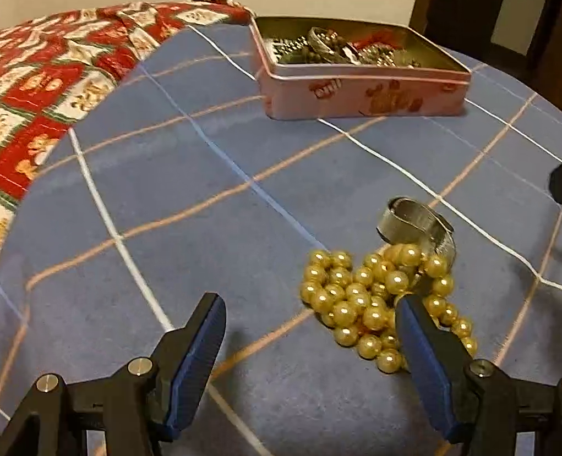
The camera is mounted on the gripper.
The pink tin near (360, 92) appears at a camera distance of 25.7 centimetres.
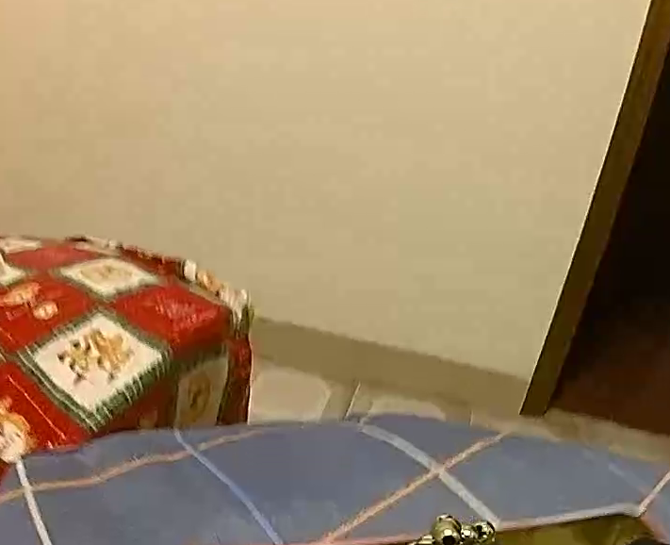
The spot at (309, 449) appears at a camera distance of 28.7 centimetres.
